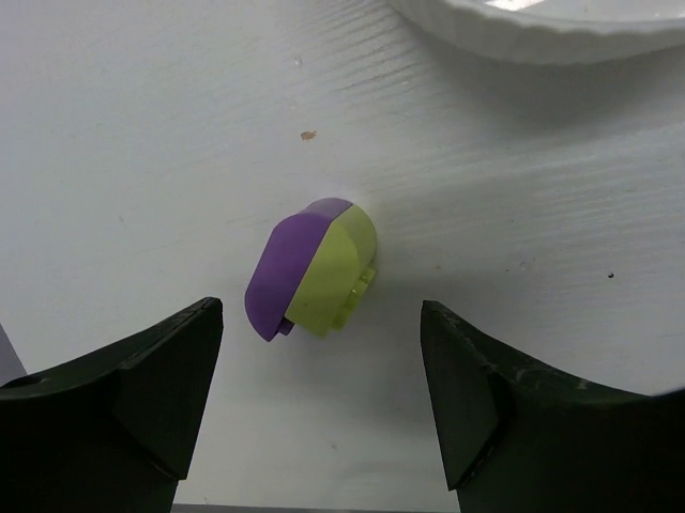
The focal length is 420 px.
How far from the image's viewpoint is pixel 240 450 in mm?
254

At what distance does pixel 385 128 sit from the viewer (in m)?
0.167

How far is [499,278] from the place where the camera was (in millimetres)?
174

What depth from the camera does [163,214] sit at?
0.212 metres

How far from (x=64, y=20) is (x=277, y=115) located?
0.373 ft

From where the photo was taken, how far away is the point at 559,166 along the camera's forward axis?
153 mm

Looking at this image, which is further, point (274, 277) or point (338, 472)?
point (338, 472)

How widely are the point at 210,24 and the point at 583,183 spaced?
161 millimetres

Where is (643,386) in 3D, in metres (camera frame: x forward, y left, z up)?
(0.171, -0.127, -0.052)

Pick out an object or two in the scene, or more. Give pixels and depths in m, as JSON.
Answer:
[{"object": "counter", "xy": [128, 128], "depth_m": 0.201}]

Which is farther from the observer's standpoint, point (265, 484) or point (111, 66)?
point (265, 484)

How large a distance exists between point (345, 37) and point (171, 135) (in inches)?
3.62

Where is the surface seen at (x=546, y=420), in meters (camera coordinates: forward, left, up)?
(0.060, -0.031, -0.023)

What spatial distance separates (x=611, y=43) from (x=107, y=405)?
0.534ft

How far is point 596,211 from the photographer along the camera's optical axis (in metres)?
0.155

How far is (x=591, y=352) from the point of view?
0.172 metres

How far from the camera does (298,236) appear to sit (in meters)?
0.128

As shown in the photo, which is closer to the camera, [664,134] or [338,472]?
[664,134]
